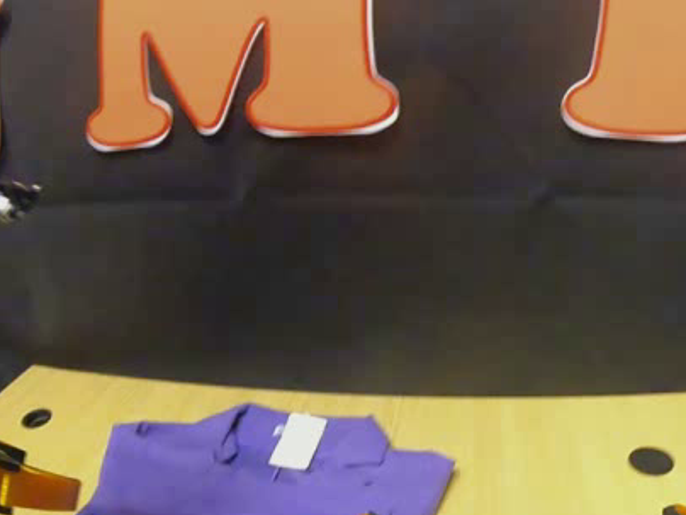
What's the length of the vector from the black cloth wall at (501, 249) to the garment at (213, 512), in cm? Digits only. 44.5
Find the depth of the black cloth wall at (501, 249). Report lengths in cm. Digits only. 56.8
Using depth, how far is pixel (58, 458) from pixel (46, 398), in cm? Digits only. 18.8
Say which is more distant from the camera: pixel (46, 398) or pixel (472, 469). pixel (46, 398)
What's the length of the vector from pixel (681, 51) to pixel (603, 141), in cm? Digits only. 13.4
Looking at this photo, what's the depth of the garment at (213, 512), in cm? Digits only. 50.4
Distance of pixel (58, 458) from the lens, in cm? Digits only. 60.9
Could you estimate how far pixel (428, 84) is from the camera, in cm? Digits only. 49.4
